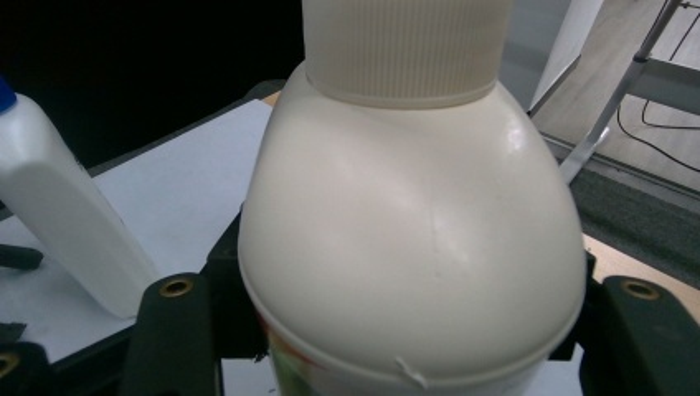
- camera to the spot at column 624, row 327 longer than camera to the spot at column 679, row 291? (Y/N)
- N
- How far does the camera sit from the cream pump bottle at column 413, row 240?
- 6.0 cm
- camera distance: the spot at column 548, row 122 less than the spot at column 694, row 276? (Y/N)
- N
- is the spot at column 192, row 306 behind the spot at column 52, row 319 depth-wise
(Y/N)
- N
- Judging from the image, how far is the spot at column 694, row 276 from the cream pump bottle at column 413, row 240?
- 149.0 cm
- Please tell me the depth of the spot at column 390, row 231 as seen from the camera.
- 6.1 cm
